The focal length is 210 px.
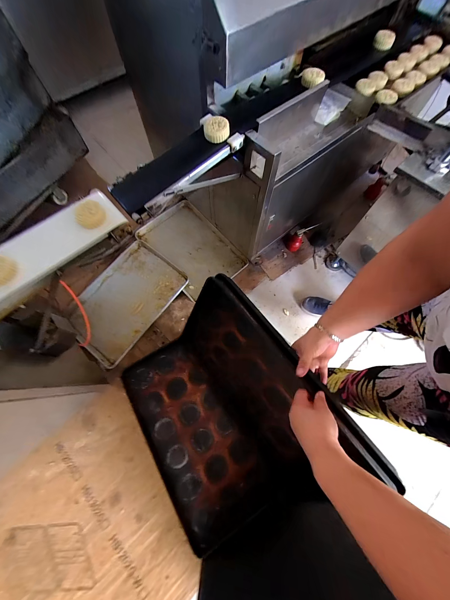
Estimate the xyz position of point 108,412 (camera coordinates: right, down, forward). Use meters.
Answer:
(-0.543, 0.526, 1.000)

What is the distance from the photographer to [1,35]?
2.859 ft

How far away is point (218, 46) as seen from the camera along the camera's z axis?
1.683 feet

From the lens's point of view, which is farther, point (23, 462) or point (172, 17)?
point (23, 462)

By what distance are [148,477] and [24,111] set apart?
1849 millimetres

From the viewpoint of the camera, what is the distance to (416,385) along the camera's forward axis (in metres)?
0.49

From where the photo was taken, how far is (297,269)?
50.57 inches

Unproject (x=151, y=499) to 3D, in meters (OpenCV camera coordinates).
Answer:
(-0.310, 0.845, 0.907)

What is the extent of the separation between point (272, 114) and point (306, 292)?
84.8 cm

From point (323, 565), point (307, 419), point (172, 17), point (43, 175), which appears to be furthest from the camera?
point (43, 175)

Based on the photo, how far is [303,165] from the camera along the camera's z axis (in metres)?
0.74

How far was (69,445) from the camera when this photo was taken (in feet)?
3.14

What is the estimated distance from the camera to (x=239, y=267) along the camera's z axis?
4.145 feet

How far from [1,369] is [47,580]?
36.74 inches

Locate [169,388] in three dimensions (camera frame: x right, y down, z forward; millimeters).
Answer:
(-202, 325, 787)

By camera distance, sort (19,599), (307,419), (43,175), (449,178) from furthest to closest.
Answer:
(43,175), (19,599), (449,178), (307,419)

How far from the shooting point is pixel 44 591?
2.616ft

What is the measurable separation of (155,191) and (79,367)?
0.71 metres

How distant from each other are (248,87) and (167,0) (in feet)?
0.96

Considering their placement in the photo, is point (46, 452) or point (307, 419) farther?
point (46, 452)

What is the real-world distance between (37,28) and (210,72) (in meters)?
1.17

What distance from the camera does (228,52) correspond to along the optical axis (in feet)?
1.74

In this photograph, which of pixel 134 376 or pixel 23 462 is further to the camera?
pixel 23 462
